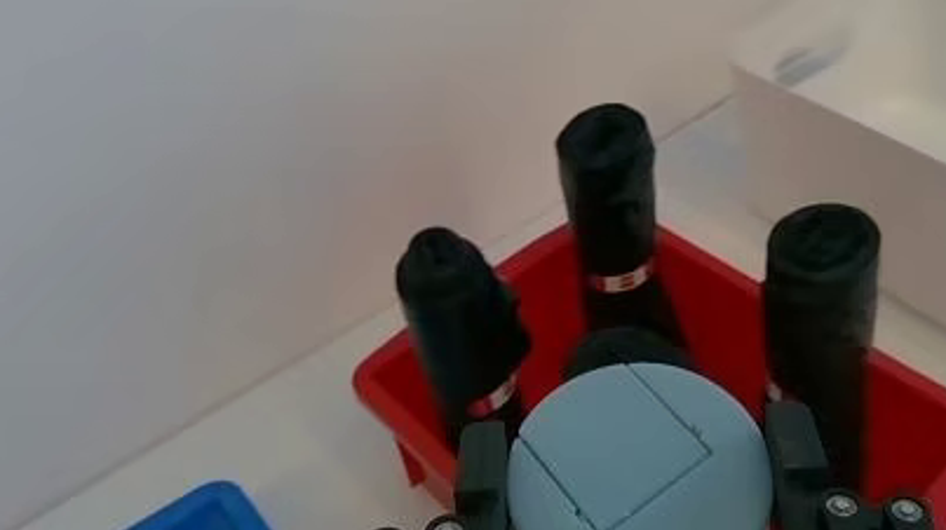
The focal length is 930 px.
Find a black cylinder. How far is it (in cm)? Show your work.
Pixel: (822, 247)
Edges: (765, 342), (868, 348)
Span in pixels = sqrt((868 - 765)^2 + (348 - 342)^2) = 103 px
True span ≈ 4.0 cm
Depth = focal length * true span / span in pixels = 930 * 4.0 / 103 = 36.1 cm
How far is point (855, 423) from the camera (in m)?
0.383
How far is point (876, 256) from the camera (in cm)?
34.3
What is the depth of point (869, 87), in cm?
68.0
